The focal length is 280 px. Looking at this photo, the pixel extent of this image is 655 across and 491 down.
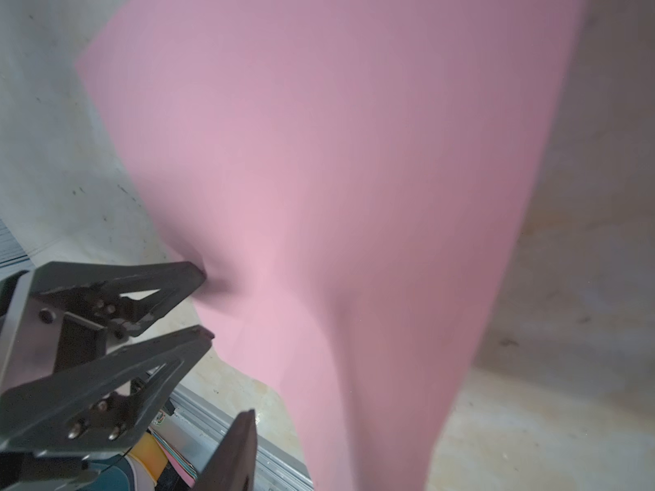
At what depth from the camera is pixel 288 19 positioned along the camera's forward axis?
0.260 feet

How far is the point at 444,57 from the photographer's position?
2.91 inches

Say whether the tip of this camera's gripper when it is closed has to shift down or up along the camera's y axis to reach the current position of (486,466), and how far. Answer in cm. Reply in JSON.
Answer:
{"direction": "down", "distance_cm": 5.8}

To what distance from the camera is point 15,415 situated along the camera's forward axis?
0.302ft

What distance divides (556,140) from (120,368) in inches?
6.80

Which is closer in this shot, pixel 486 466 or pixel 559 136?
pixel 559 136

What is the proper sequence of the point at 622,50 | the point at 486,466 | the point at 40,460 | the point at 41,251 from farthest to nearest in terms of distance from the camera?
the point at 41,251
the point at 486,466
the point at 40,460
the point at 622,50

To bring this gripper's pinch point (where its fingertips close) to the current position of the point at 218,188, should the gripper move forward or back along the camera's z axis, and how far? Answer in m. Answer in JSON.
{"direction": "forward", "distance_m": 0.026}

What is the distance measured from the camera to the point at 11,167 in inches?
7.31

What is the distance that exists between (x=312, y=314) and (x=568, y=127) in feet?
0.368

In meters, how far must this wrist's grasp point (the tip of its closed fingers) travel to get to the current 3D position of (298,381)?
0.093

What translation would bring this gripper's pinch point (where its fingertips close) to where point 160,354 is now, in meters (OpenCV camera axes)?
(-0.070, -0.009, 0.027)

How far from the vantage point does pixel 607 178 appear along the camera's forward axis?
82 millimetres

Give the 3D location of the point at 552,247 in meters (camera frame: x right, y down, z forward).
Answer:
(0.071, 0.001, 0.094)

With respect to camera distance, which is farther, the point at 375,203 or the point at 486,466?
the point at 486,466

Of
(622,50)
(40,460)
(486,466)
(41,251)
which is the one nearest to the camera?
(622,50)

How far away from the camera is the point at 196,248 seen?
0.496 ft

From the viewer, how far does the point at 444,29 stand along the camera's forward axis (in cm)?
7.2

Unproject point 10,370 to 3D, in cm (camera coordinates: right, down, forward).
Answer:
(-13.9, 5.1, 10.6)

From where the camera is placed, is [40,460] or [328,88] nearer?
[328,88]

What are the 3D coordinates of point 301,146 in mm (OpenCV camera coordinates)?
(-9, -31, 93)

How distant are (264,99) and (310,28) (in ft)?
0.078

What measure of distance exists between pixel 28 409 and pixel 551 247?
7.74 inches

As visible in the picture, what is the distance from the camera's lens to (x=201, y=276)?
0.157m

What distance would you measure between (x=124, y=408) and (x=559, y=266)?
0.199m

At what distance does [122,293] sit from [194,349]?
0.055 meters

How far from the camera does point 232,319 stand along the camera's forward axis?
172 mm
